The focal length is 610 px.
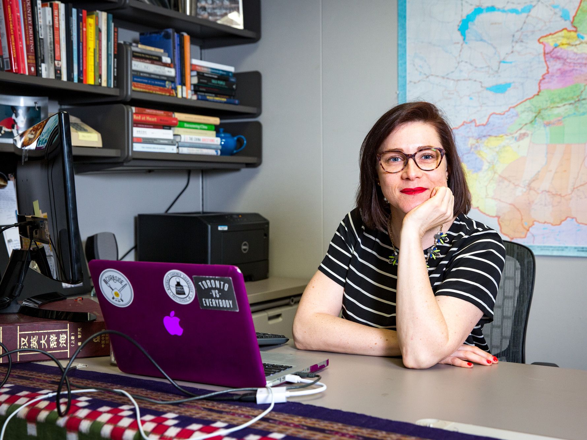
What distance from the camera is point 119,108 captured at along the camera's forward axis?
2328 mm

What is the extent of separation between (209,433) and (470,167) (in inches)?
75.2

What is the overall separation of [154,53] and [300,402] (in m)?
1.89

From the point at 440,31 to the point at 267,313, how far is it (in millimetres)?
1359

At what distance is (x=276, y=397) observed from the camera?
93 cm

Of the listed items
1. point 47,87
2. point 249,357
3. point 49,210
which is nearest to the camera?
point 249,357

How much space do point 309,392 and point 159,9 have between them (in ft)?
6.33

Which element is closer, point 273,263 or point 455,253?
point 455,253

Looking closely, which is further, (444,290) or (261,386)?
(444,290)

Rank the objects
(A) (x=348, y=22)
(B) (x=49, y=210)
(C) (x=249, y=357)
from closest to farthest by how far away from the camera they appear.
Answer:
(C) (x=249, y=357) < (B) (x=49, y=210) < (A) (x=348, y=22)

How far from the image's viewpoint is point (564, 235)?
2.29 m

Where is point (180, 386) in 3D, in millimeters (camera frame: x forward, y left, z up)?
(1005, 187, -276)

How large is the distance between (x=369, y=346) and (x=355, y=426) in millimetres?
470

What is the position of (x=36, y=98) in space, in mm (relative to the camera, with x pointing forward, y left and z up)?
(2293, 966, 456)

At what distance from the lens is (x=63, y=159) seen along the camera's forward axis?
1.14 metres

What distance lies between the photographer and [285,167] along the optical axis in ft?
9.57

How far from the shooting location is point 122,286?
102 centimetres

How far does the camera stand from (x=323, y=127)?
9.15 feet

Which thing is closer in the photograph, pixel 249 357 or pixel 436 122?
pixel 249 357

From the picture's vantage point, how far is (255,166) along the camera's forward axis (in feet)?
9.89

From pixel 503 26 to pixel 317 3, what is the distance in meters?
0.85

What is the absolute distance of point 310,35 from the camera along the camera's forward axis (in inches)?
110

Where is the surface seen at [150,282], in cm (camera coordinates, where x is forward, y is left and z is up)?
(99, 23, -10)
